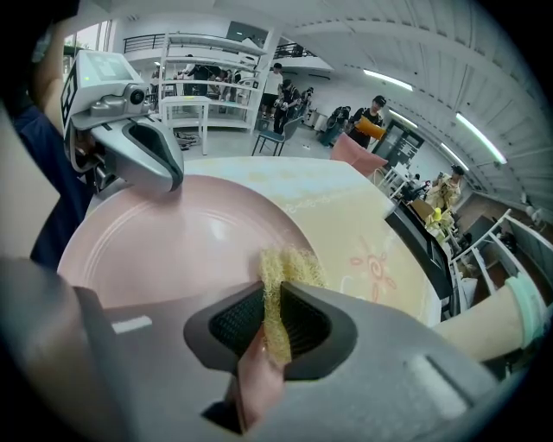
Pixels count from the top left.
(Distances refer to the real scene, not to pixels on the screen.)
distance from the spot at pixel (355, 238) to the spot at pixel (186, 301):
256mm
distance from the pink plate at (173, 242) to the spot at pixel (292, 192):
202mm
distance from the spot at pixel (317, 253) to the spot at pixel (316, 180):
200mm
